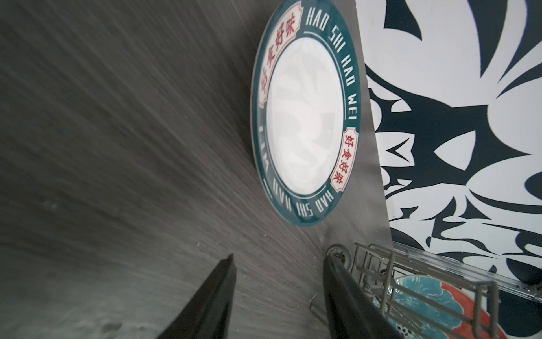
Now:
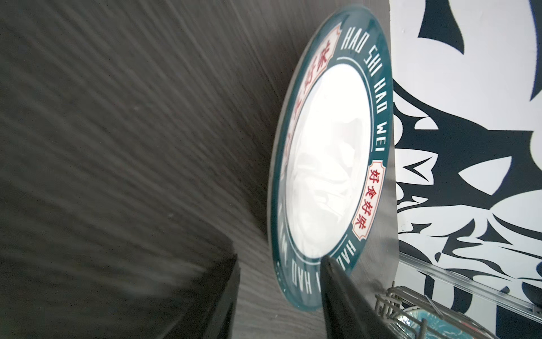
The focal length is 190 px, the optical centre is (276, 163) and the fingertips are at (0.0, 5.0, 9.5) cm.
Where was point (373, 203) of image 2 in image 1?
[348, 163]
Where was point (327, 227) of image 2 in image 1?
[308, 178]
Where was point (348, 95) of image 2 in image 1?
[319, 66]
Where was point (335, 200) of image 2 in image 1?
[314, 160]
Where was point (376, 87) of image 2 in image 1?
[343, 62]
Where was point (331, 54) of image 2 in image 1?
[297, 27]
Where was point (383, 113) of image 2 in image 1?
[352, 86]
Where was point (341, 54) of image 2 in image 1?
[307, 29]
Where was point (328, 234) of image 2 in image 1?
[307, 179]
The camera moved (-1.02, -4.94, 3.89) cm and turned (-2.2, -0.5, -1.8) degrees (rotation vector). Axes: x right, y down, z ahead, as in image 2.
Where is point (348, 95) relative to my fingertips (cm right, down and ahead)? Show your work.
Match in image 1: (319, 66)
Lens distortion: small, but non-square pixels can throw off triangulation
Depth by eye ≈ 15.3 cm
Right of the camera ≈ 5.8 cm
Down from the camera ≈ -5.1 cm
Offset = (right, down, depth) − fingertips = (5.8, -5.1, 15.3) − (0.0, 5.0, 9.5) = (5.8, -10.1, 5.8) cm
Between the fingers? no
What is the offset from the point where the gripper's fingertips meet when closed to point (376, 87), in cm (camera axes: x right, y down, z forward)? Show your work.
Match in image 1: (343, 62)
Lens distortion: small, but non-square pixels can throw off triangulation
Depth by eye ≈ 17.9 cm
Right of the camera ≈ 9.4 cm
Down from the camera ≈ -6.7 cm
Offset = (right, down, depth) − fingertips = (9.4, -6.7, 17.9) − (0.0, 5.0, 9.5) = (9.4, -11.7, 8.4) cm
Between the fingers? no
